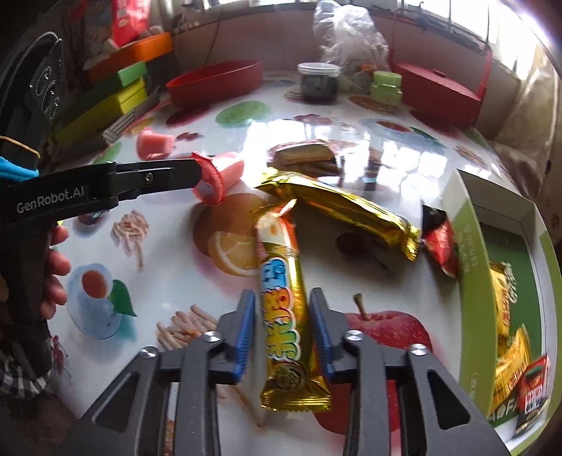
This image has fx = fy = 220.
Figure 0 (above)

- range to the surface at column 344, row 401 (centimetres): 9
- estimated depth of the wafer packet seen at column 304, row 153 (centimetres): 19
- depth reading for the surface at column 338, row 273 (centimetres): 14
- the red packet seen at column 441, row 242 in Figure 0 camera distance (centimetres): 12
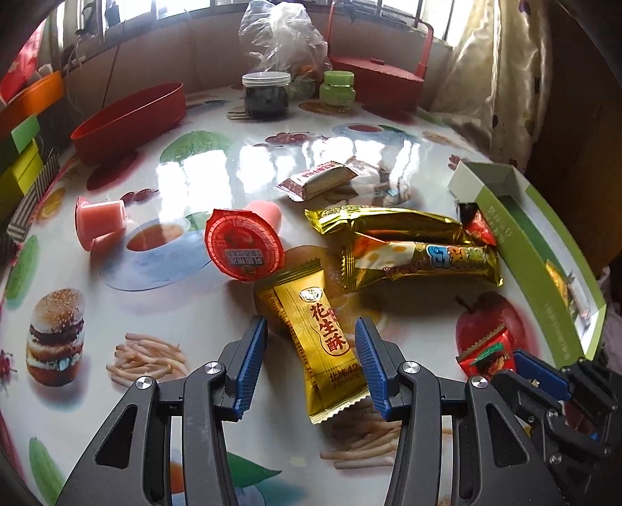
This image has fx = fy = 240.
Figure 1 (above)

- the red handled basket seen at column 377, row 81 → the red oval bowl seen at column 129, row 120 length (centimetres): 41
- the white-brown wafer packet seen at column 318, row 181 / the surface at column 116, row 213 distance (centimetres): 17
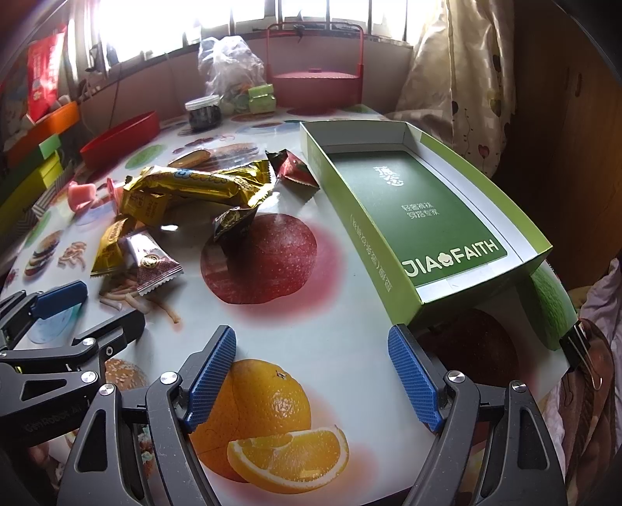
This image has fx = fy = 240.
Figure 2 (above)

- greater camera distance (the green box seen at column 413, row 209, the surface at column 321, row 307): green box seen at column 413, row 209
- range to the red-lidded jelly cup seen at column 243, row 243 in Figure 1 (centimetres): 12
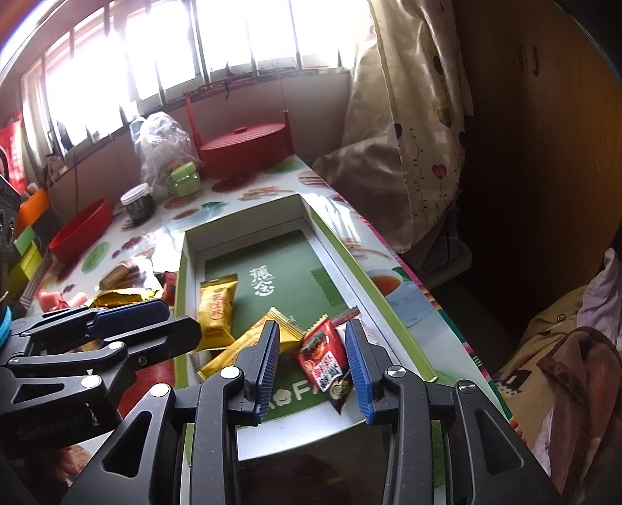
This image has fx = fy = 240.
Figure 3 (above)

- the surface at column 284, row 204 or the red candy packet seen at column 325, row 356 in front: red candy packet seen at column 325, row 356
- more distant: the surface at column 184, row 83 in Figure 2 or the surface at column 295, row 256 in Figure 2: surface at column 184, row 83 in Figure 2
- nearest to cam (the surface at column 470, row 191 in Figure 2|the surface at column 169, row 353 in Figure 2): surface at column 169, row 353 in Figure 2
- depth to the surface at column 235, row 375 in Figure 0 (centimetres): 6
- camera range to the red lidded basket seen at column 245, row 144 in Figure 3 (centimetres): 43
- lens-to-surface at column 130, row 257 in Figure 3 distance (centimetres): 30
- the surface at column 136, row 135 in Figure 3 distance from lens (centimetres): 40
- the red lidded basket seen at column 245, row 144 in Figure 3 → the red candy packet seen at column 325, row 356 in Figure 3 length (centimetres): 44
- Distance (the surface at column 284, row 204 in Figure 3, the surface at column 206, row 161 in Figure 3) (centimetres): 31
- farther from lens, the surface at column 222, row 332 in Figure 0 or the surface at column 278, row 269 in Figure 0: surface at column 278, row 269 in Figure 0
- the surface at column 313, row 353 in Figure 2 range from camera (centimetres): 12
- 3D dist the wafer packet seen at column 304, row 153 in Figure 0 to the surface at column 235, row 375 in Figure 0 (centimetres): 18
